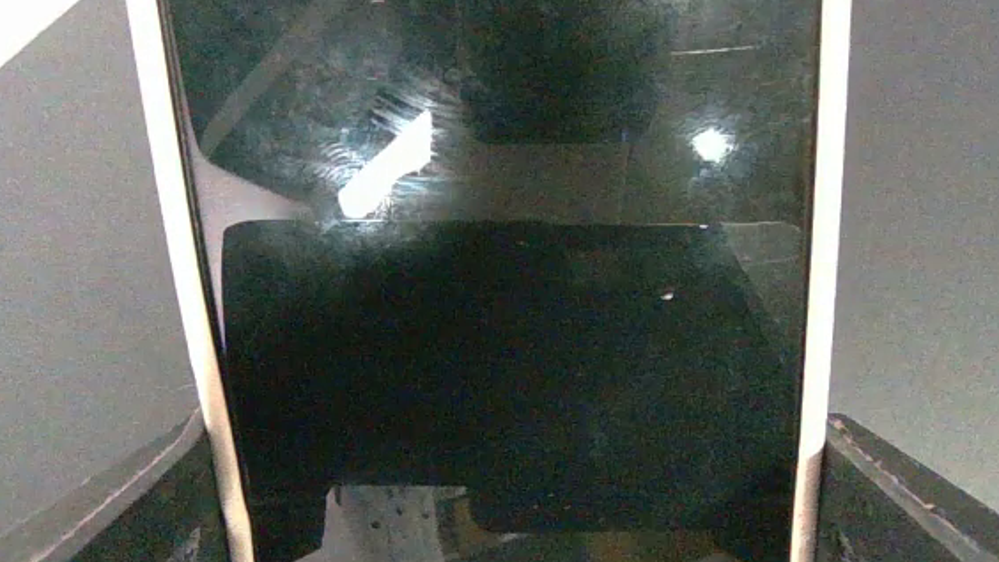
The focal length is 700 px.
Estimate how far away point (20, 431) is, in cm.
34.6
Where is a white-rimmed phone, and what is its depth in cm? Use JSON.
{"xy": [489, 46], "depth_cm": 7.7}
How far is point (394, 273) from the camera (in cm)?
8.2
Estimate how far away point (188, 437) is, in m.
0.088
